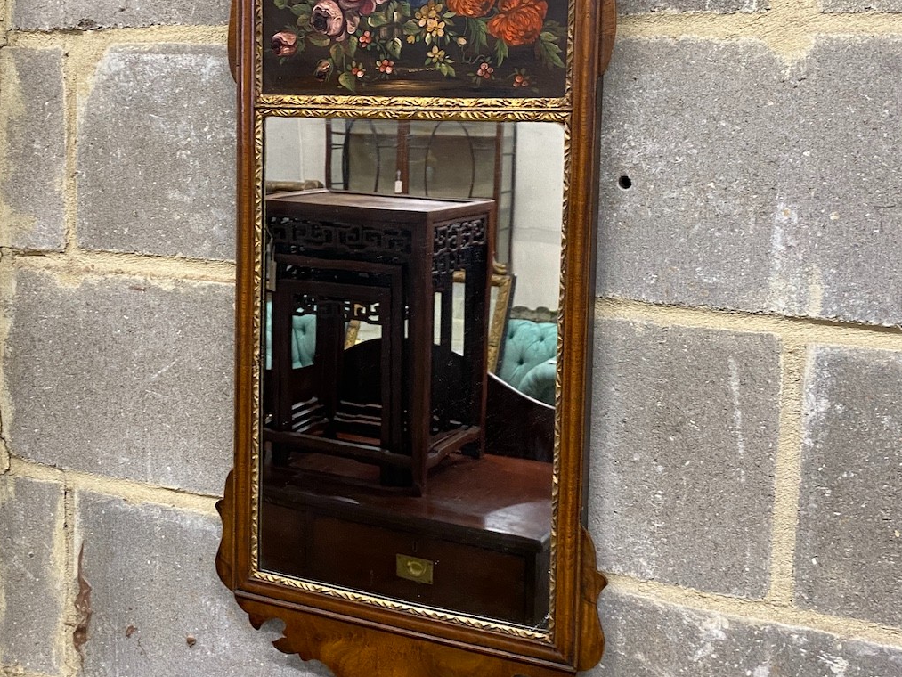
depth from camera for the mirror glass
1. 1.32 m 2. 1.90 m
1.
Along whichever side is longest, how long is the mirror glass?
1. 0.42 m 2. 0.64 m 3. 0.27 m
1.
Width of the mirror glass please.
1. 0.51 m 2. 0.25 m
2.
